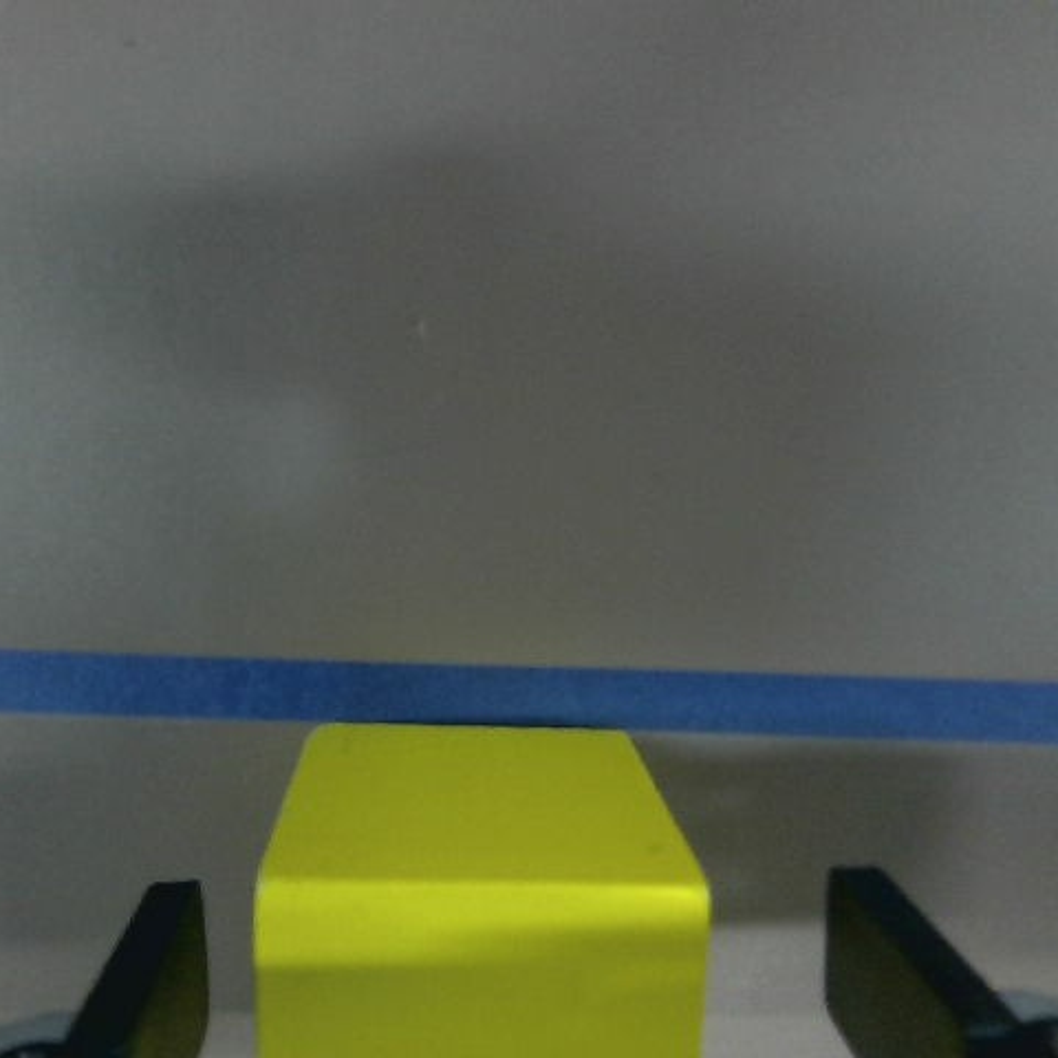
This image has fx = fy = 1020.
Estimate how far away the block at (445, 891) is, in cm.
11.1
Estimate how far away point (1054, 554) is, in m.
0.158
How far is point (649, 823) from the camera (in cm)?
12.7
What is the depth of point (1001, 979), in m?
0.167
